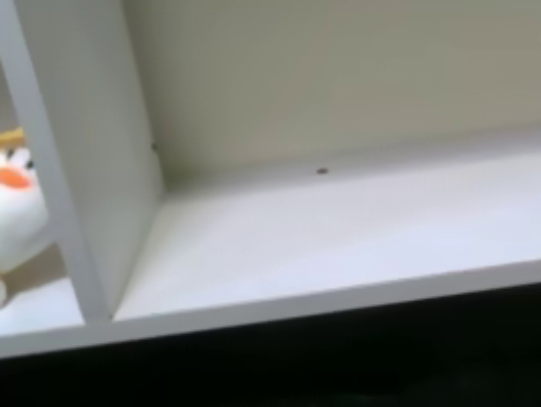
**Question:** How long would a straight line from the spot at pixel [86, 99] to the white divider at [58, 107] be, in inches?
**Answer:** About 1.5 inches.

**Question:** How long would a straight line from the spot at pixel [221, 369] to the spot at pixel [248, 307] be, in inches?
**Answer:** About 4.9 inches.

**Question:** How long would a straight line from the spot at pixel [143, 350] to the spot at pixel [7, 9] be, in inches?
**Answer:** About 10.0 inches.

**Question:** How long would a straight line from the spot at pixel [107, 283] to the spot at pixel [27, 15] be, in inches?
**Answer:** About 4.7 inches.

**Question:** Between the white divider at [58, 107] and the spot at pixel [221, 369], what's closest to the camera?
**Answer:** The white divider at [58, 107].

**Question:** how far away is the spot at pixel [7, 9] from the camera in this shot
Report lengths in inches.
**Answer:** About 10.8 inches.

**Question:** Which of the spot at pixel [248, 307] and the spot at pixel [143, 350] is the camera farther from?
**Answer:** The spot at pixel [143, 350].

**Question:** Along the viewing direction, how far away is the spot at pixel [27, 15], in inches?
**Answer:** About 11.3 inches.

